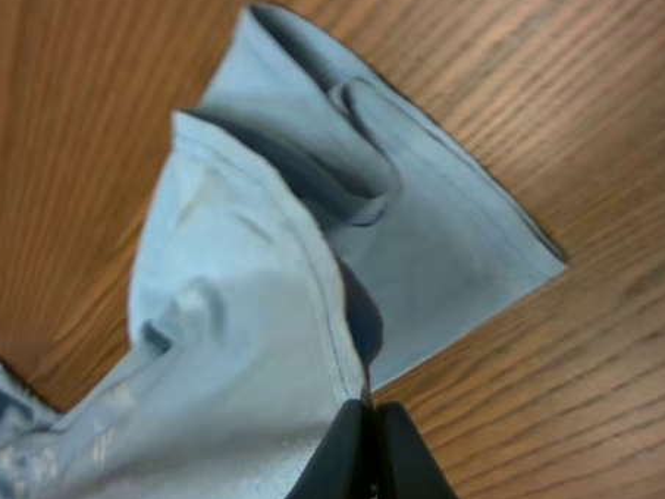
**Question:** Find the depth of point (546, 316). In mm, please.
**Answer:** 181 millimetres.

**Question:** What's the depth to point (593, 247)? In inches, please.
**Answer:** 6.4 inches.

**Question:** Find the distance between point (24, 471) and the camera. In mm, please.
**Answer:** 443 millimetres.

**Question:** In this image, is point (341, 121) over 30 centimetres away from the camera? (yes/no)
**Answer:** No.

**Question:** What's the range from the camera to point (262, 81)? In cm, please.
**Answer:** 20.1 centimetres.

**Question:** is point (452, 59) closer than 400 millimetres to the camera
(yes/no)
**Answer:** Yes.

